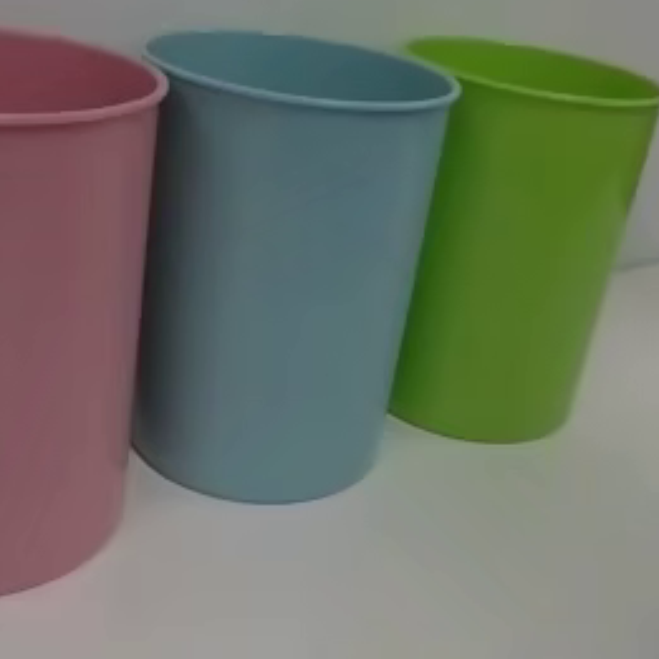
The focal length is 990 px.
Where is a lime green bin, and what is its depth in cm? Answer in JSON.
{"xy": [534, 185], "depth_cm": 56.3}
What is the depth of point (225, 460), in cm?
52.9
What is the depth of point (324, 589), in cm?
48.3
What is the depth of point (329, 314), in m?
0.500
